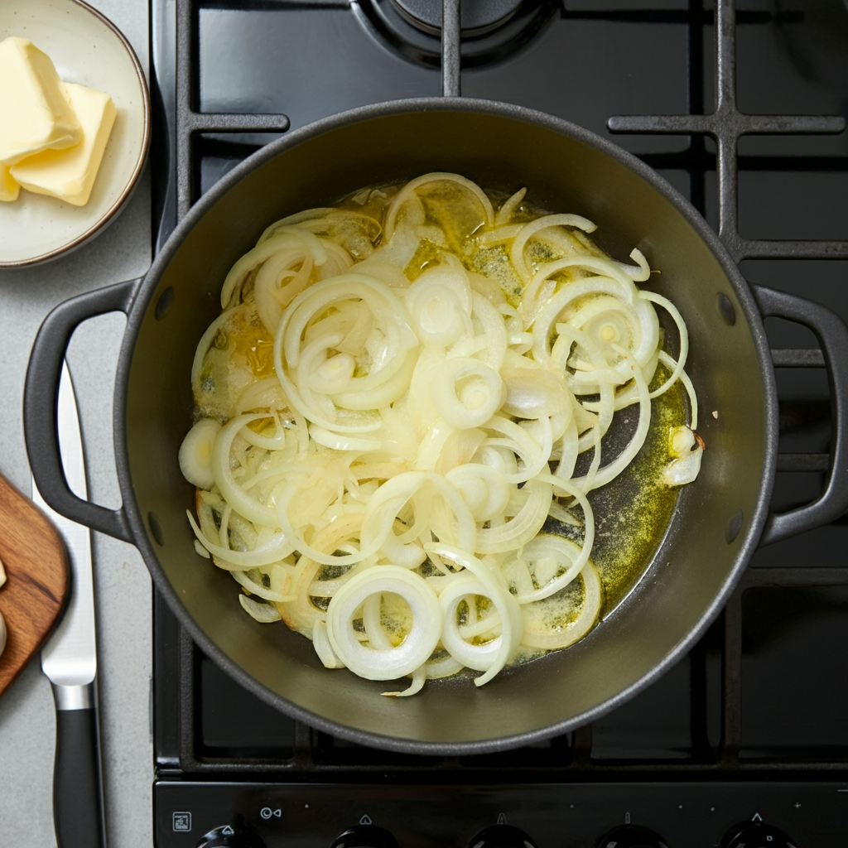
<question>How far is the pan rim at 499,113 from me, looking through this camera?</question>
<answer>The pan rim at 499,113 sits about 503 mm away.</answer>
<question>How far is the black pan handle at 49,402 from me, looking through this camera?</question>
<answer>The black pan handle at 49,402 sits about 489 mm away.</answer>
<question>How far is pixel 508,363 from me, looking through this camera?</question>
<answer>Pixel 508,363 sits about 580 mm away.</answer>
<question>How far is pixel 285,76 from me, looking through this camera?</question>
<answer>Pixel 285,76 sits about 563 mm away.</answer>
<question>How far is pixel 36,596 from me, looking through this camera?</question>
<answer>Pixel 36,596 sits about 580 mm away.</answer>
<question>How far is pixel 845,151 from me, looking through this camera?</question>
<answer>Pixel 845,151 sits about 568 mm away.</answer>
